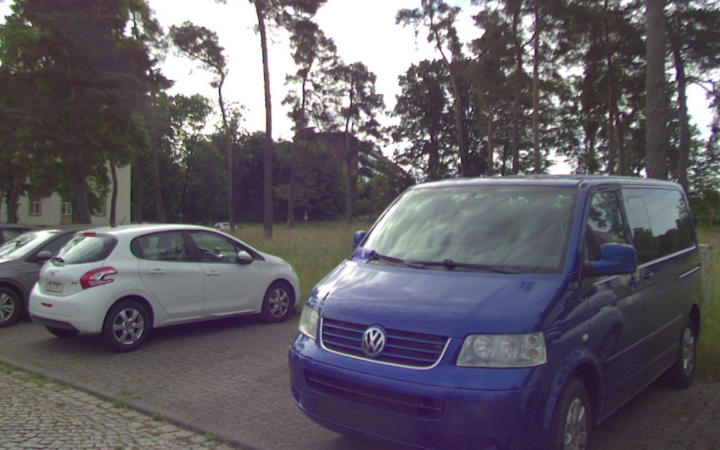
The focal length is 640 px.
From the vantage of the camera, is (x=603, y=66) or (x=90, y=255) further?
(x=603, y=66)

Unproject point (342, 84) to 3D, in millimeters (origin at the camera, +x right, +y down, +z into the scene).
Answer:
(-1838, -13376, 62872)

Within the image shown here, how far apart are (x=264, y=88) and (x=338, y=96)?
3314cm

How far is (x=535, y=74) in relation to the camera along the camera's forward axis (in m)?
46.0

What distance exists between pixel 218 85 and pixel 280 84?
45.8 feet

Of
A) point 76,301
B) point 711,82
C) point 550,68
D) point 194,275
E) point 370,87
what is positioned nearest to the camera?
point 76,301

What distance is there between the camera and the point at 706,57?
147 ft

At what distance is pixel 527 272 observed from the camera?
392cm

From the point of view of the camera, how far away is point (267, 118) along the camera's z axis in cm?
3545

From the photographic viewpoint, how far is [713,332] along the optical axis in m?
7.10

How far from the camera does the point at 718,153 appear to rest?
145 feet

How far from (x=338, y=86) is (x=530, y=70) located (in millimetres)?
27092

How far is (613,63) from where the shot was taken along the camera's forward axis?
144 feet

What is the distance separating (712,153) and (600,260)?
45.7 meters

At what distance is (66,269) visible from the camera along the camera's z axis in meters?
7.44

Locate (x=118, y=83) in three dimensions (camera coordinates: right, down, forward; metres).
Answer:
(-9.87, -5.59, 25.49)

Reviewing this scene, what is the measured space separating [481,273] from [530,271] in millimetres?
289

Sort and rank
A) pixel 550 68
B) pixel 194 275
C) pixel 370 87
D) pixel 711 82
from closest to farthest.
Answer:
pixel 194 275
pixel 550 68
pixel 711 82
pixel 370 87

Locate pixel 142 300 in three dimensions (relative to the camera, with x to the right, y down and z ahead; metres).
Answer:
(-2.71, 0.91, 7.84)

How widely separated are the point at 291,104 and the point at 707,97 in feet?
121

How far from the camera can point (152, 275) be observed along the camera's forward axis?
7764 millimetres

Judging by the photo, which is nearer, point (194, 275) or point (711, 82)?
point (194, 275)
